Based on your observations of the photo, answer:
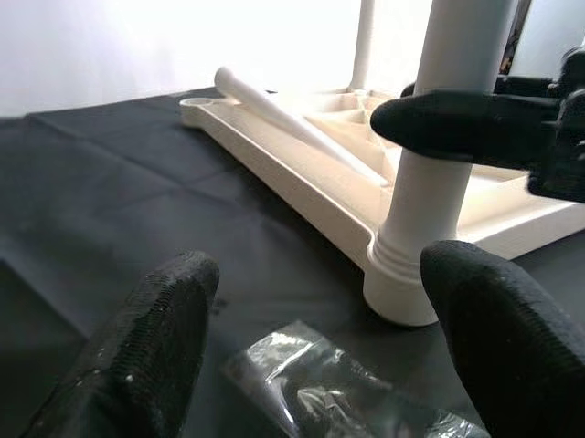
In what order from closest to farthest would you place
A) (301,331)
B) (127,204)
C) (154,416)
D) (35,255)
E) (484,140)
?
(154,416) < (484,140) < (301,331) < (35,255) < (127,204)

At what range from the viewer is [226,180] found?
39.9 cm

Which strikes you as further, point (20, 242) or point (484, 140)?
point (20, 242)

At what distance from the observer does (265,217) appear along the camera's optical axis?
33.2 cm

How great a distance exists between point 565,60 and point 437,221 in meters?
0.09

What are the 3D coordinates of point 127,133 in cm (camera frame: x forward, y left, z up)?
(53.9, 24.5, 12.5)

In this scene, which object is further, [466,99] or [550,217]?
[550,217]

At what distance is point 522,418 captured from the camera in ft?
0.21

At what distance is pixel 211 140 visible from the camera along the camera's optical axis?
510mm

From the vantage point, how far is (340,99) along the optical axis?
1.975ft

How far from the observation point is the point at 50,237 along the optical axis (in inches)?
11.32

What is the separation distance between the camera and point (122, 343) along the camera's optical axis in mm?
60

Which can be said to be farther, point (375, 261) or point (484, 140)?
point (375, 261)

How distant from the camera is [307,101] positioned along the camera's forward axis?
0.59 m

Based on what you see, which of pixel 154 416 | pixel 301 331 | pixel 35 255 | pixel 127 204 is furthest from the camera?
pixel 127 204

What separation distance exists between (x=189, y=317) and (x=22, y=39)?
0.73 metres

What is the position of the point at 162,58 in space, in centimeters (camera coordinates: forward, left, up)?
(77.3, 27.9, 33.5)

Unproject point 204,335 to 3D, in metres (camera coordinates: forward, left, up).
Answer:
(0.088, 0.022, -0.027)

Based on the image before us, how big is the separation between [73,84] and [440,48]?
708mm

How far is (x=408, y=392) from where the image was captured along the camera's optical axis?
182 millimetres

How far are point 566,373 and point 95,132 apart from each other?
0.61 meters

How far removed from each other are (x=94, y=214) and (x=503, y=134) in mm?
313

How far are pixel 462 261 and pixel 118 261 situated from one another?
0.24m
